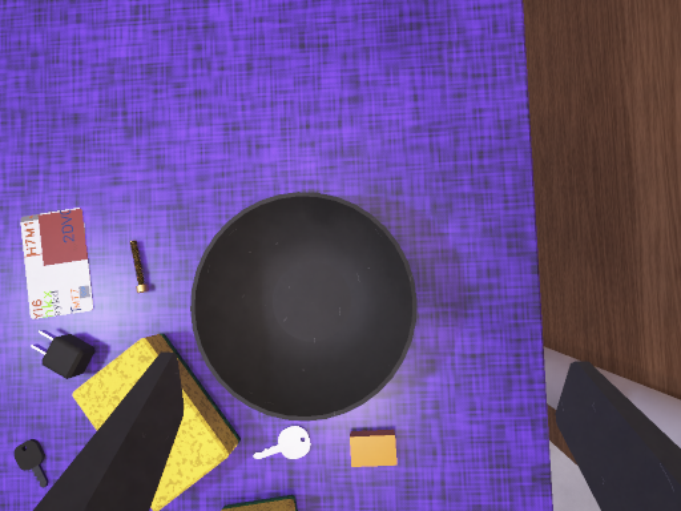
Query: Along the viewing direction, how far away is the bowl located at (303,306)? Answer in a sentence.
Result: The bowl located at (303,306) lies at roughly 369 millimetres from the camera.
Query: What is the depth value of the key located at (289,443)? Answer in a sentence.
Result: The z-distance from the camera to the key located at (289,443) is 365 millimetres.
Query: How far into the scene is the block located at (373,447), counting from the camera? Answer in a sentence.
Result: The estimated depth of the block located at (373,447) from the camera is 351 millimetres.
